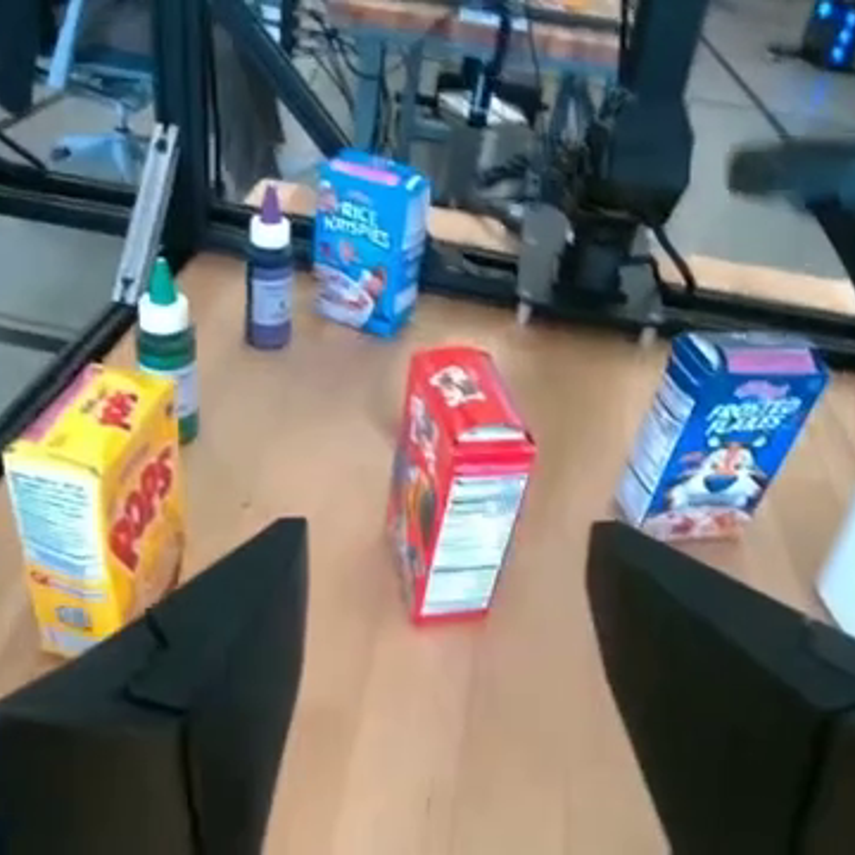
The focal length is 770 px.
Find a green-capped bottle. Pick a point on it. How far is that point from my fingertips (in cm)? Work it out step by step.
Where the fingertips would meet: at (458, 553), depth ≈ 10.9 cm
Green-capped bottle: at (167, 340), depth ≈ 43.9 cm
Forward = object depth - fingertip depth = 43.9 - 10.9 = 33.0 cm
Right of the fingertips ≈ -13.3 cm
Down from the fingertips ≈ -6.5 cm
Straight-line distance = √(forward² + right² + down²) = √(33.0² + (-13.3)² + (-6.5)²) = 36.2 cm
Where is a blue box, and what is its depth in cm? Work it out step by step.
Pixel: (374, 191)
Edge pixels: (358, 328), (378, 158)
Apparent size = √((378 - 358)² + (328 - 158)²) = 171 px
Real size ≈ 13.0 cm
Depth = focal length × real size / apparent size = 770 × 13.0 / 171 = 58.5 cm
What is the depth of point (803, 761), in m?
0.06
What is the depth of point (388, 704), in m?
0.36
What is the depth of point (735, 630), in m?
0.07
